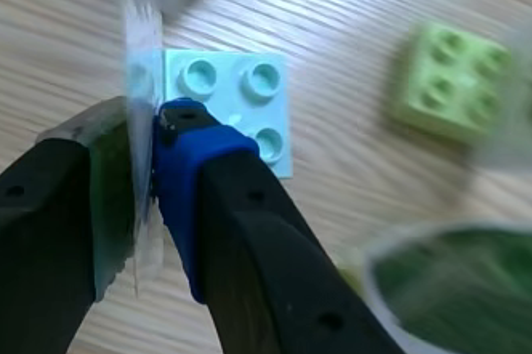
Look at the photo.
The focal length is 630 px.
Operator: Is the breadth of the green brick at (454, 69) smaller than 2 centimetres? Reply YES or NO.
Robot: NO
